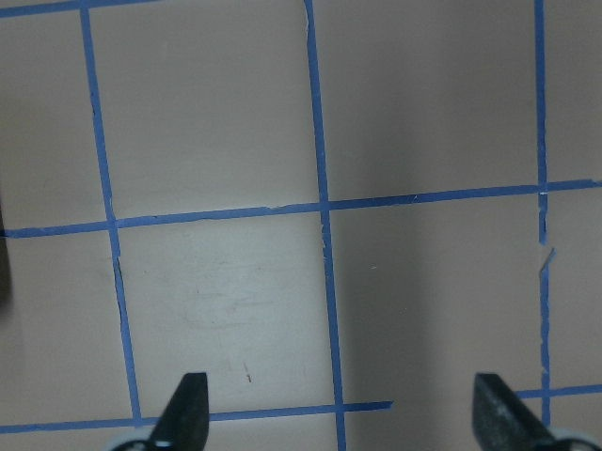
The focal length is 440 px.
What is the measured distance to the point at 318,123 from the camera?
0.471 metres

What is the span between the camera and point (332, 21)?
0.458 m

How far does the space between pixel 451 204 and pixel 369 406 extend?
0.252 metres

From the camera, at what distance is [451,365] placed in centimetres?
50.0

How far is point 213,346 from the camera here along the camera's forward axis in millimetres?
503

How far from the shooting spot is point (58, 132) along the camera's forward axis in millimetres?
477

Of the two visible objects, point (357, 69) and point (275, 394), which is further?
point (275, 394)

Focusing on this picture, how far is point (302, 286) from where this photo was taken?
493 mm

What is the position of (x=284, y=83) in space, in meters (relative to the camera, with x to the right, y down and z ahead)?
(-0.022, -0.152, 0.467)

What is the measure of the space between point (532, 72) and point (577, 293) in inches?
9.80

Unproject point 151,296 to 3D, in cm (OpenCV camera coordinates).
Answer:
(-17.5, 8.2, 49.7)

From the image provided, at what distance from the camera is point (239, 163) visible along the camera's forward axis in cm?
47.8

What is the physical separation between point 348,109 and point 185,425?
0.401m

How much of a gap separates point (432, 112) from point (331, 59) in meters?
0.122

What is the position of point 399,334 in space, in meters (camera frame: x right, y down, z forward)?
(0.108, 0.125, 0.497)

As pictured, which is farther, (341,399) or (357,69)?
(341,399)

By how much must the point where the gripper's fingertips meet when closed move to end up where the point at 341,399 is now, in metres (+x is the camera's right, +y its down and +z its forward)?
(0.031, 0.146, 0.348)

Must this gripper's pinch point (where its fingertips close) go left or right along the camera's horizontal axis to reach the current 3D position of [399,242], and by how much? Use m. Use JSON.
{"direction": "right", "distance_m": 0.093}

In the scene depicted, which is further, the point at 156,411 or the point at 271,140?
the point at 156,411

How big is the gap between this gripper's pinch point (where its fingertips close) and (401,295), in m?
0.346

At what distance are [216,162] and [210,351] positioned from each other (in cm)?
21.8

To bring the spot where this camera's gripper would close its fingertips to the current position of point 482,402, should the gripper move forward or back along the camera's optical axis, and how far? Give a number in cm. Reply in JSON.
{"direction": "back", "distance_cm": 2.3}

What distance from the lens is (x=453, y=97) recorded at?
0.465 meters

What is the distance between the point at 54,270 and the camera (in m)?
0.495

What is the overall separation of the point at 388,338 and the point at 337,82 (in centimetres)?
29.2
